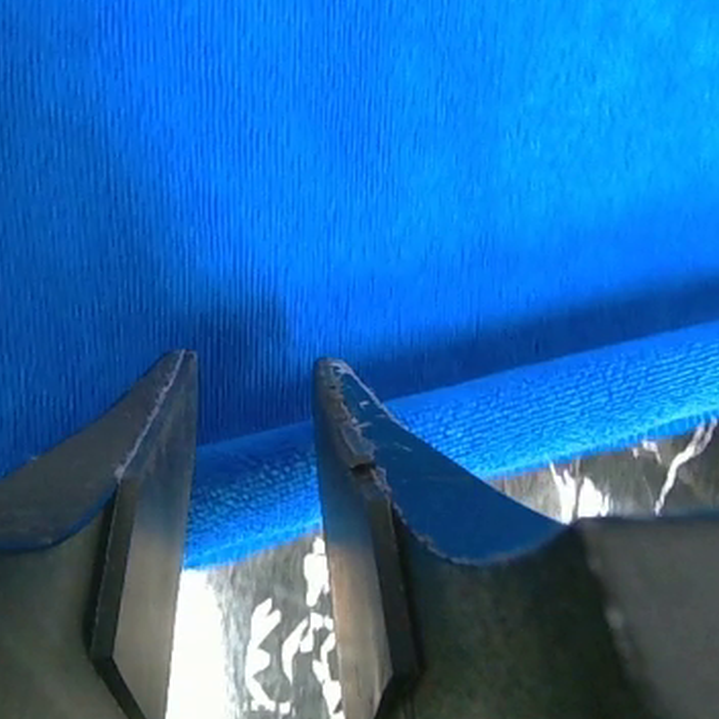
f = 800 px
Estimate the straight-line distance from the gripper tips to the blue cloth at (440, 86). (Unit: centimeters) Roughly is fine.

Straight-line range from the fingertips to the blue cloth: 7 cm.

